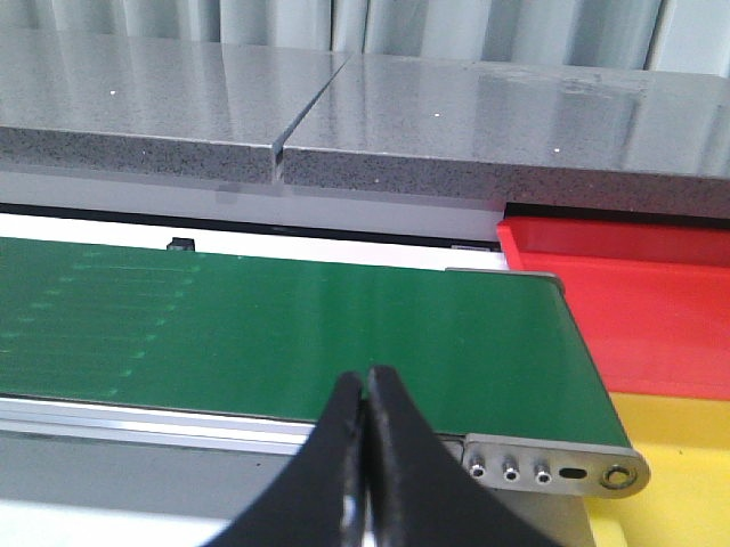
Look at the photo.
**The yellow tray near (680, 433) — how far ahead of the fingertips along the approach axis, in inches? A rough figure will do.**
7 in.

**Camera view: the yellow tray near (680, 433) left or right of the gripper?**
Right.

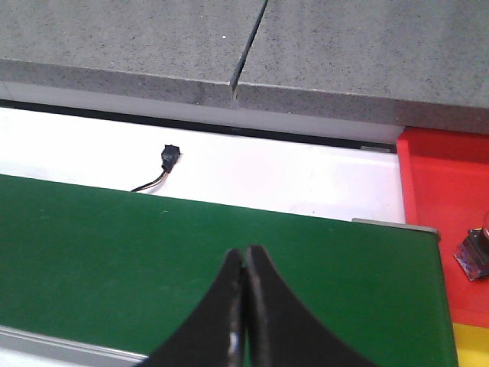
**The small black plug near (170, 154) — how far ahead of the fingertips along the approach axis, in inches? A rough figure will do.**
15 in.

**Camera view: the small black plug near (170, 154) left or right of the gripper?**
Left.

